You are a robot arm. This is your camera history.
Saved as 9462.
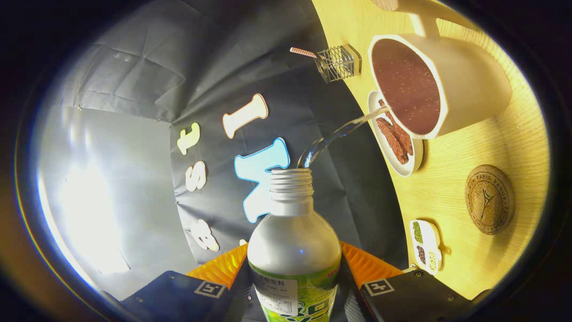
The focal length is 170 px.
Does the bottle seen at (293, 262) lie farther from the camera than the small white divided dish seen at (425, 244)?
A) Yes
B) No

B) No

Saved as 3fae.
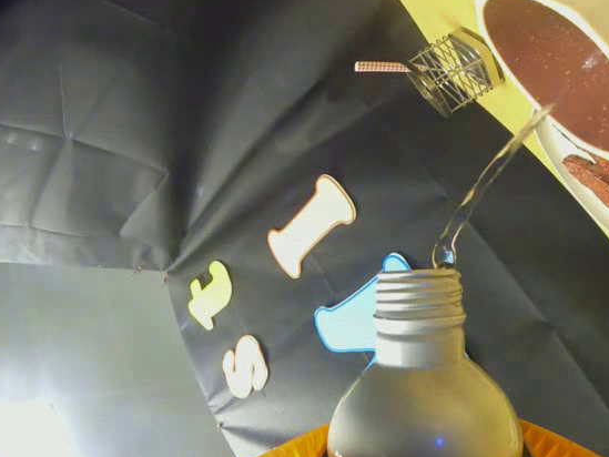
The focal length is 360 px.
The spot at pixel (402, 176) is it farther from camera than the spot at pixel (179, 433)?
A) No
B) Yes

A) No

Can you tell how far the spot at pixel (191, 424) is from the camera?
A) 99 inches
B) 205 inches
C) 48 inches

C) 48 inches

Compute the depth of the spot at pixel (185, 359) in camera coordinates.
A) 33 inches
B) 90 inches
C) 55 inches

C) 55 inches

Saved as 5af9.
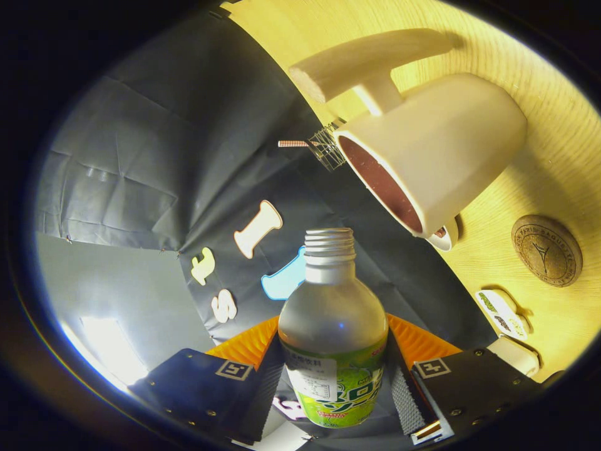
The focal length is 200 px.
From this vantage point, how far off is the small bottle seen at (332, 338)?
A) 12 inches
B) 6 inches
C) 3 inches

C) 3 inches

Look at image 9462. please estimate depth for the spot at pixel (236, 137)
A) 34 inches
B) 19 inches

A) 34 inches

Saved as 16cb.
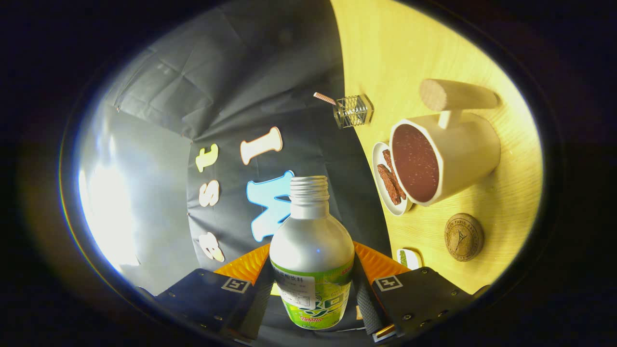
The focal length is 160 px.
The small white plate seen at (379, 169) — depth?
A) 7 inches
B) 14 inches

B) 14 inches

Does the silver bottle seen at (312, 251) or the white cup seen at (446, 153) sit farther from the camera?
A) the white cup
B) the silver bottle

B) the silver bottle

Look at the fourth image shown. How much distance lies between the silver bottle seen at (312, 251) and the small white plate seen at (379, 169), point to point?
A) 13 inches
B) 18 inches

A) 13 inches

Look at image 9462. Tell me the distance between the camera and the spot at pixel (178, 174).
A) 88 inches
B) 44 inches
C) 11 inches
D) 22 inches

B) 44 inches

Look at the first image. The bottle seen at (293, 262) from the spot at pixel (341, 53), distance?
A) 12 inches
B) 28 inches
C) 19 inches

C) 19 inches

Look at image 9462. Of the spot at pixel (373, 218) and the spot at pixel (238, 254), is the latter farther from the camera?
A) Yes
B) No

B) No

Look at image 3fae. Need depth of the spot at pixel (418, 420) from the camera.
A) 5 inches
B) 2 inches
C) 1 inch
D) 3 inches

D) 3 inches

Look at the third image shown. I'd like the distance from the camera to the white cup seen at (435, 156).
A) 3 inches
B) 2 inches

B) 2 inches

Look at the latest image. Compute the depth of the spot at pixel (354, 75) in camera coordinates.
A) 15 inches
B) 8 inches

A) 15 inches

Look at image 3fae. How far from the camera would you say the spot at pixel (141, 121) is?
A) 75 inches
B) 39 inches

B) 39 inches

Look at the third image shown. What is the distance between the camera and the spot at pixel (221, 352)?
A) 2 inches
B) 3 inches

B) 3 inches

